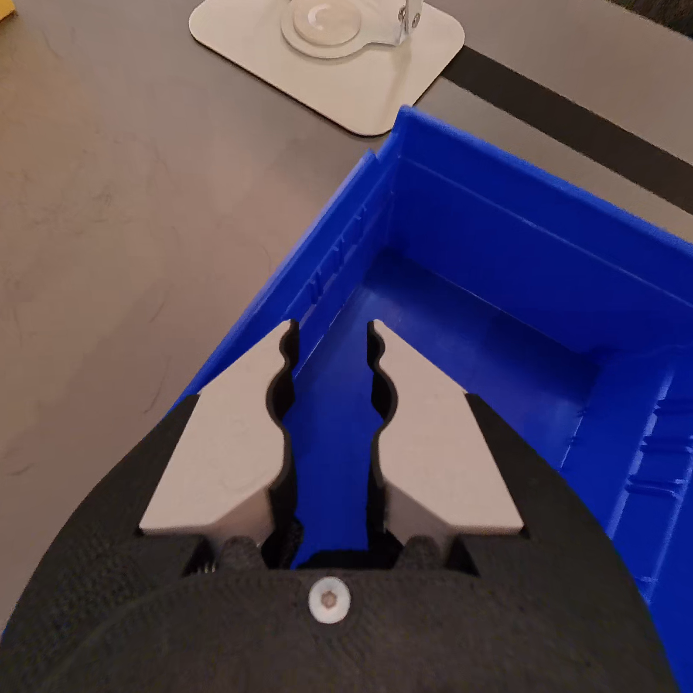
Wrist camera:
quick check: the blue bin at 550,283 or the grey table at 88,219 closer to cam? -> blue bin
Give me the depth of the surface at 340,417. (in centimeters) Just the number. -> 24.0
Depth of the surface at 652,25 from the viewer, in centimeters? Just the number. -> 36.7
Estimate the distance between the camera and the surface at 343,59. (in centimeters) Just the number. -> 33.0
Please compare the surface at 231,400 and the surface at 549,574 and say which is nearer to the camera. -> surface at 549,574
